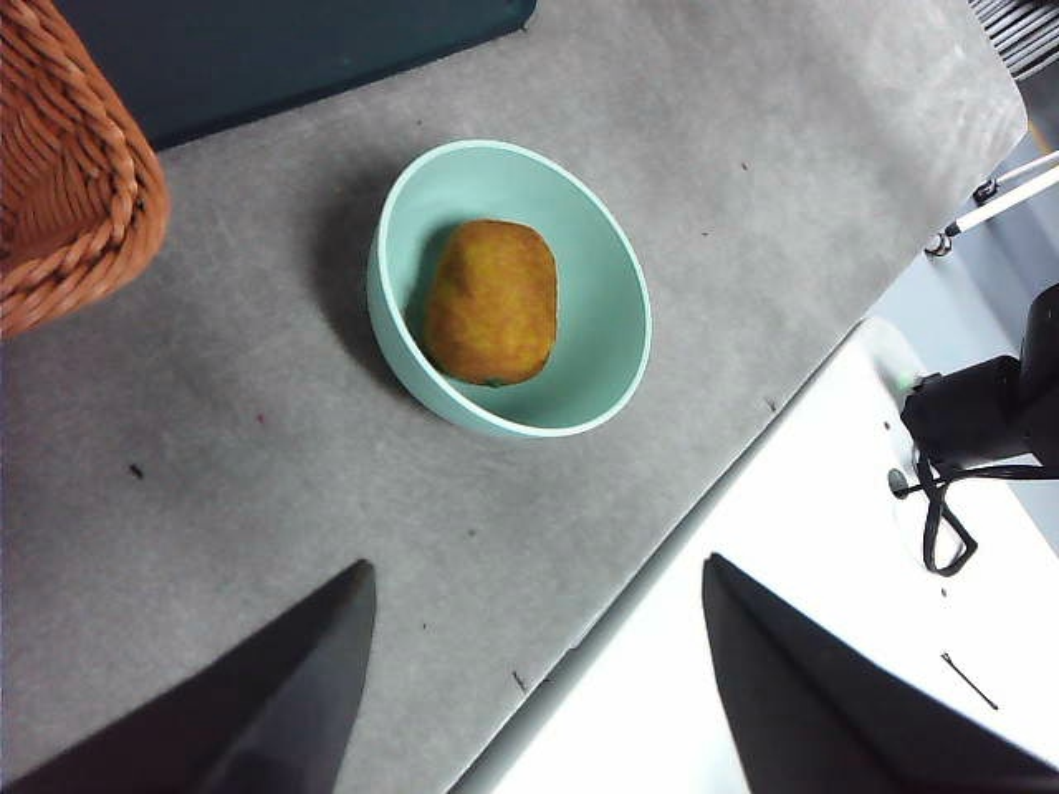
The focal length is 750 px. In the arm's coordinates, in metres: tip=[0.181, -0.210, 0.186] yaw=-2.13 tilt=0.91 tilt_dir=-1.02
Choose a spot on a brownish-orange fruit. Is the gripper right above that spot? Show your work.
Brownish-orange fruit: pixel (492, 301)
Spot straight below the gripper: (302, 665)
Offset right in the image: about 0.044 m
Offset up in the image: about 0.130 m
Image right, in the arm's axes = (cos(yaw), sin(yaw)) = (cos(-2.13), sin(-2.13)) = (-0.531, -0.848)
Image up, in the arm's axes = (-sin(yaw), cos(yaw)) = (0.848, -0.531)
Move = offset right * image right + offset up * image up = 0.044 * (-0.531, -0.848) + 0.130 * (0.848, -0.531) = (0.087, -0.106) m
Goal = tip + move = (0.181, -0.210) + (0.087, -0.106) = (0.268, -0.316) m
Distance to move = sqrt(0.087^2 + (-0.106)^2) = 0.137 m
Lined up (within 0.02 m)? 0.137 >= 0.02, so no
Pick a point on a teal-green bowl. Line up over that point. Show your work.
Teal-green bowl: pixel (604, 282)
Spot straight below the gripper: (302, 665)
Offset right in the image: about 0.102 m
Offset up in the image: about 0.162 m
Image right, in the arm's axes = (cos(yaw), sin(yaw)) = (cos(-2.13), sin(-2.13)) = (-0.531, -0.848)
Image up, in the arm's axes = (-sin(yaw), cos(yaw)) = (0.848, -0.531)
Move = offset right * image right + offset up * image up = 0.102 * (-0.531, -0.848) + 0.162 * (0.848, -0.531) = (0.083, -0.173) m
Goal = tip + move = (0.181, -0.210) + (0.083, -0.173) = (0.264, -0.383) m
Distance to move = sqrt(0.083^2 + (-0.173)^2) = 0.192 m
Lined up before moving (within 0.02 m)? 0.192 >= 0.02, so no
